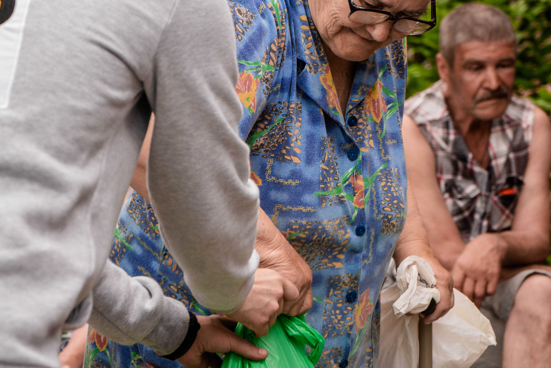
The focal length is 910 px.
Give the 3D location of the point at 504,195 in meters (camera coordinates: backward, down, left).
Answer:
(-3.52, 0.04, -0.87)

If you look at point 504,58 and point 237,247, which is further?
point 504,58

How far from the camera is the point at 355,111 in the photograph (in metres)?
2.11

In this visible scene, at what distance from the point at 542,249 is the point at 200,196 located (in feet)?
7.72

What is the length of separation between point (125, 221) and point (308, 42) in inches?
22.4

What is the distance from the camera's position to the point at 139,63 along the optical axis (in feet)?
4.05

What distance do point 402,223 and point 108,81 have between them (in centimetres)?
117

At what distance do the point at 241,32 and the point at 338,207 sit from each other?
1.44 feet

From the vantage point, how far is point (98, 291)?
4.97 ft

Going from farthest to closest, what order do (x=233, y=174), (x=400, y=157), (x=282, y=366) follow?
(x=400, y=157) > (x=282, y=366) > (x=233, y=174)

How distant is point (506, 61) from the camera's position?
11.4ft

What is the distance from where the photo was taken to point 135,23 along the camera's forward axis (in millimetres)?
1209

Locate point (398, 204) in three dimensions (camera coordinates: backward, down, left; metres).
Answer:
(-2.16, 0.05, -0.29)

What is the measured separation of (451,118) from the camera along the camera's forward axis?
3.52 m

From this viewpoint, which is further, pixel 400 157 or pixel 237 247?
pixel 400 157

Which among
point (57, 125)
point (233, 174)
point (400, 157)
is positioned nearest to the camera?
point (57, 125)

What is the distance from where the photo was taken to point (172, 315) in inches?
66.1

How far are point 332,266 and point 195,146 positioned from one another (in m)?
0.79

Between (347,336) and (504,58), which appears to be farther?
(504,58)

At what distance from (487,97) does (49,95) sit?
2.53 meters

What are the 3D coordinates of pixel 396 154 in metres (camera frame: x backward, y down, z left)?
(-2.22, -0.07, -0.29)

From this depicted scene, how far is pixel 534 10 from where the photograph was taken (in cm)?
430

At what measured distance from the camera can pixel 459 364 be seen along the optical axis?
257cm
